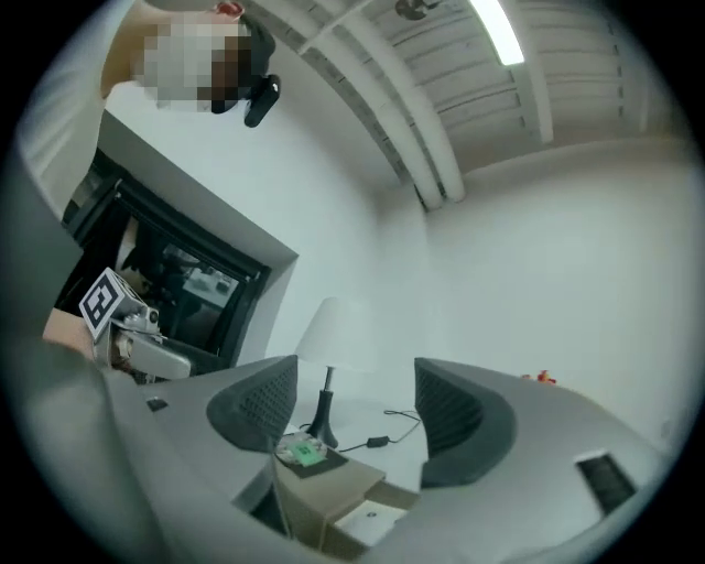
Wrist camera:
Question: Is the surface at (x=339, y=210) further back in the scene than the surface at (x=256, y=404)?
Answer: yes

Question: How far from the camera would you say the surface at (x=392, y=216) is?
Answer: 143.9 cm

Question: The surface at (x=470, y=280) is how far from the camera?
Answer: 95.9 cm

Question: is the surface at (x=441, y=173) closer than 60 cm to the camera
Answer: no

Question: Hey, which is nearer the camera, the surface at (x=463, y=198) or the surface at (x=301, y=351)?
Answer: the surface at (x=301, y=351)

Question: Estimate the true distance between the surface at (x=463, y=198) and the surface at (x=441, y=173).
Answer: 32.5 cm

